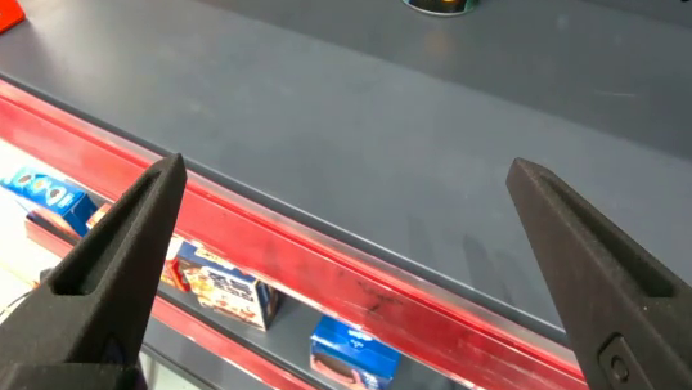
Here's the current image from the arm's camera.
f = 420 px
Tell me which of pixel x=212, y=54 and pixel x=247, y=336 sits nearer to the lens.
[A] pixel x=212, y=54
[B] pixel x=247, y=336
A
Tell me which of pixel x=138, y=167 and pixel x=336, y=31 sits nearer to the lens.
[A] pixel x=336, y=31
[B] pixel x=138, y=167
B
Tell me which of pixel x=148, y=229 and pixel x=194, y=1 sits nearer to the lens.
[A] pixel x=148, y=229
[B] pixel x=194, y=1
A
I'd like the distance from the camera to pixel x=338, y=138.
[A] 26.3 centimeters
[B] 18.5 centimeters
A
what's the real distance pixel x=338, y=138 to pixel x=194, y=1
[A] 13.1 centimeters
[B] 19.0 centimeters
[C] 27.5 centimeters
B
If you measured straight from pixel x=148, y=229 to pixel x=336, y=31 with a ruler, what would you get?
[A] 50.7 centimeters
[B] 14.6 centimeters
[C] 27.2 centimeters
C
What is the true 3D distance from pixel x=138, y=167 to pixel x=212, y=54?
[A] 18.3 centimeters
[B] 10.9 centimeters
[C] 3.8 centimeters
[D] 6.5 centimeters
B
